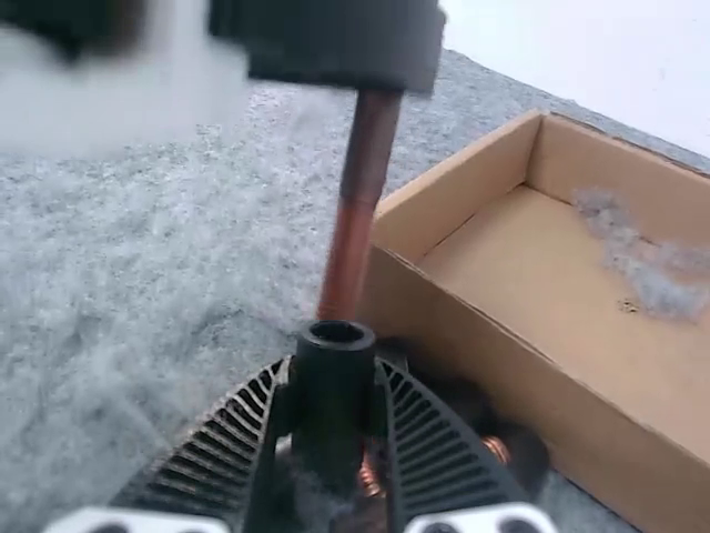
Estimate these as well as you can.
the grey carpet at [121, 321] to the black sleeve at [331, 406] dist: 10.7 centimetres
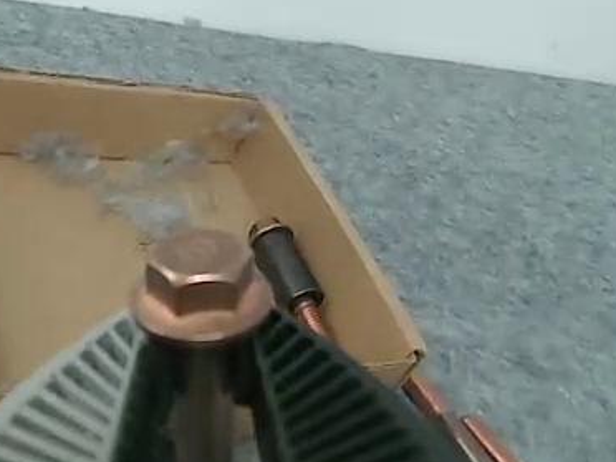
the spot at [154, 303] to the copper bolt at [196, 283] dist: 0.9 centimetres
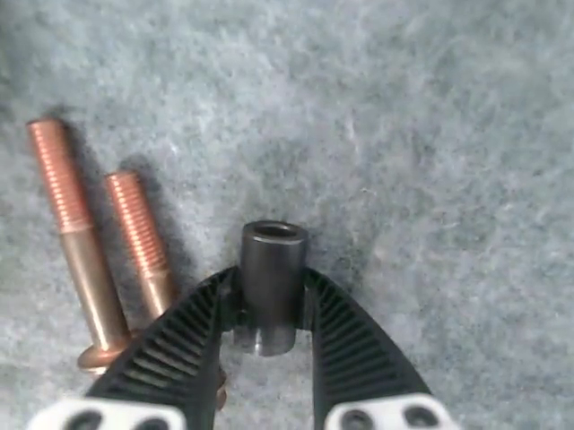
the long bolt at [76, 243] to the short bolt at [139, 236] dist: 1.7 centimetres
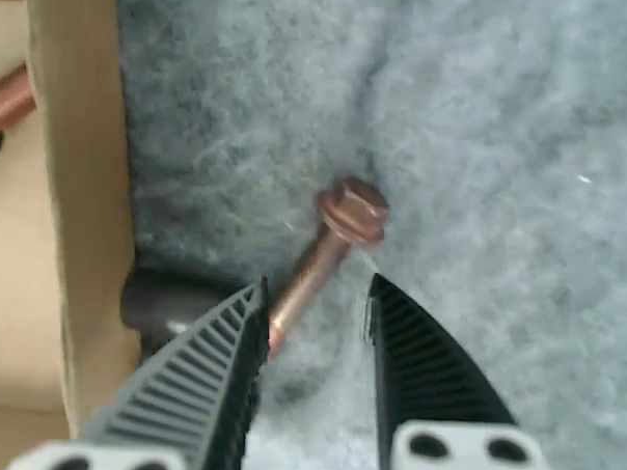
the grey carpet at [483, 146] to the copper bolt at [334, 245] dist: 4.7 centimetres
